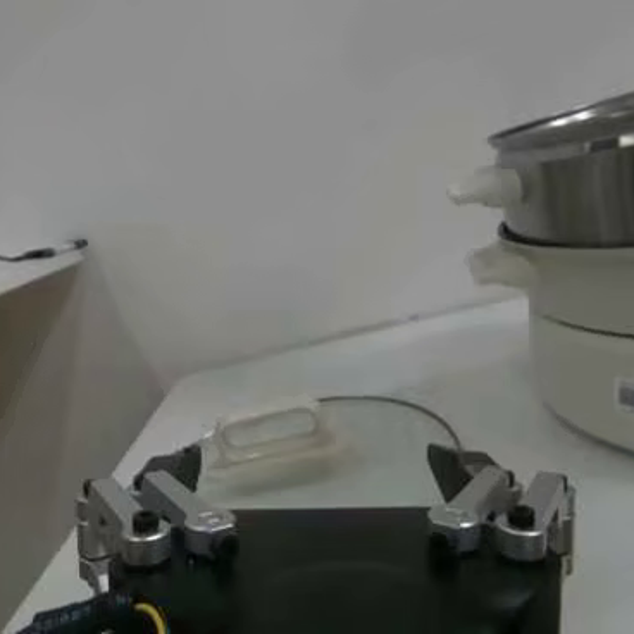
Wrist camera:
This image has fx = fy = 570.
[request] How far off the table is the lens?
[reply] It's 24.3 cm up.
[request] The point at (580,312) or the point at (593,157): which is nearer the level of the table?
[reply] The point at (580,312) is lower.
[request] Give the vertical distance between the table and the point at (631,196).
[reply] Its height is 17.7 cm.
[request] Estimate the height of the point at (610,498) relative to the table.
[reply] It's 0.0 cm up.
